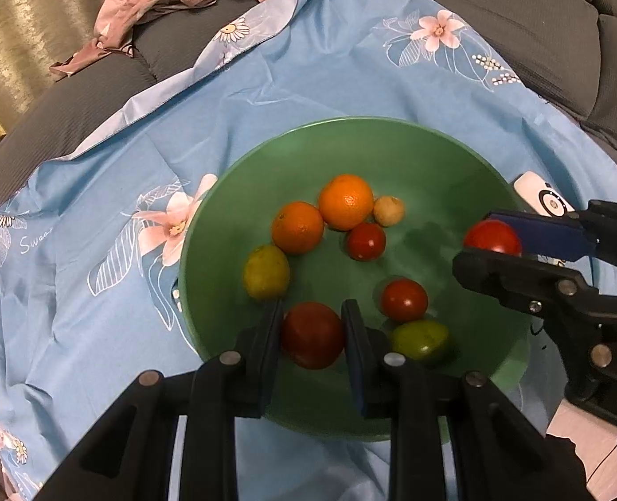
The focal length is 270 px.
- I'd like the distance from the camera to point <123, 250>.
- around 22.6 cm
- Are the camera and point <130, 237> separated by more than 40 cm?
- no
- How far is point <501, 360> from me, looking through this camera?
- around 9.0 cm
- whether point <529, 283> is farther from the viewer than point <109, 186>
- no
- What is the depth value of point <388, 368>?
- around 7.2 cm
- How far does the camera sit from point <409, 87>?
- around 33.5 cm
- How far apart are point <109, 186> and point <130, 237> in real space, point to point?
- around 18.5 cm
